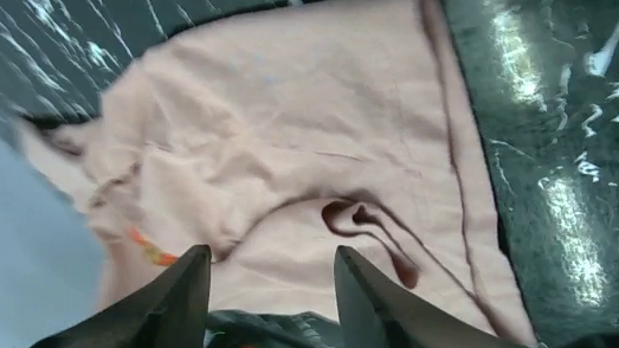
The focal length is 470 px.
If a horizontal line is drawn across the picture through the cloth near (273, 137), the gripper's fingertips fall below it.
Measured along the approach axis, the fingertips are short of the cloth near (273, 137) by 114mm.
